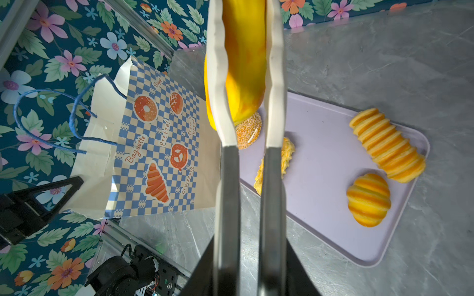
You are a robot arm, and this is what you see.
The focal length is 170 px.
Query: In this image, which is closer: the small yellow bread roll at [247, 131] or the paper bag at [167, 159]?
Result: The paper bag.
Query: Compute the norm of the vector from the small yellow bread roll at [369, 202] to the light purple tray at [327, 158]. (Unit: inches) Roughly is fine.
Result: 5 in.
